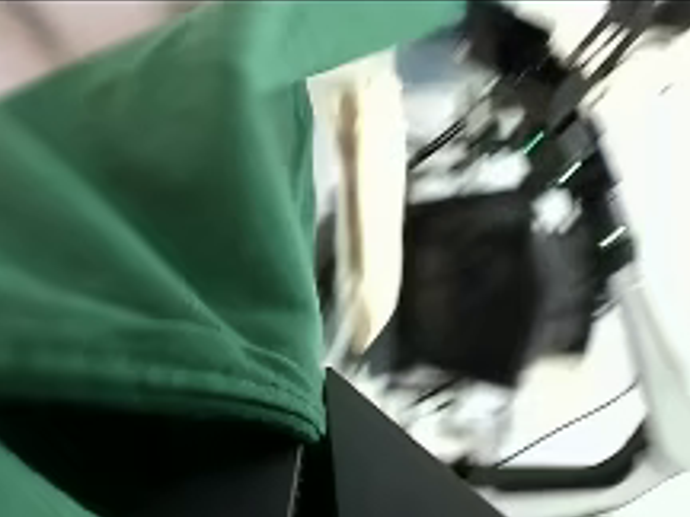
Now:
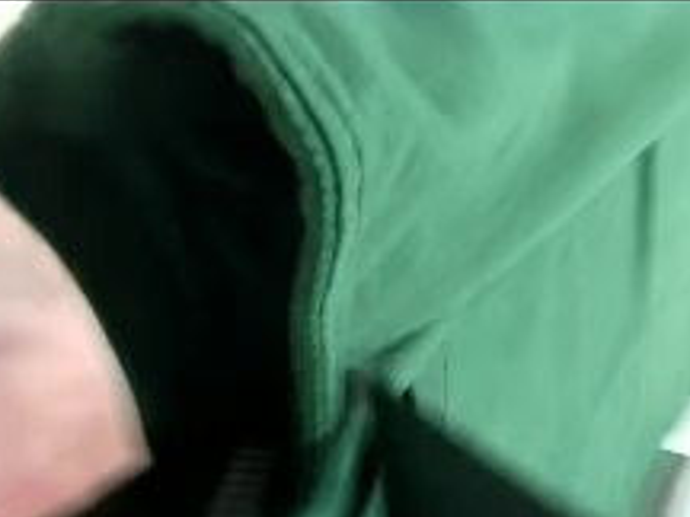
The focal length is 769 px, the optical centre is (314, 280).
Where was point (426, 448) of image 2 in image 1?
on the gripper
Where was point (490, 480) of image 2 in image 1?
on the gripper
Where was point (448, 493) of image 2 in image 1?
on the gripper
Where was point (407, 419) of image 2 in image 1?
on the gripper
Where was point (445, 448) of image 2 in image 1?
on the gripper
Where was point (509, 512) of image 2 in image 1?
on the gripper
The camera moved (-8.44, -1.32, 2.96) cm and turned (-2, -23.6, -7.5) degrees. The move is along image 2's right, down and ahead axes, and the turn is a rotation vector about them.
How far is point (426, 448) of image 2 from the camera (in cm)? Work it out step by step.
In image 1: it moves with the camera, so can't triangulate
Estimated depth ≈ 12.9 cm
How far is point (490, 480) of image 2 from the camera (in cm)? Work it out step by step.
In image 1: it moves with the camera, so can't triangulate
Estimated depth ≈ 11.8 cm
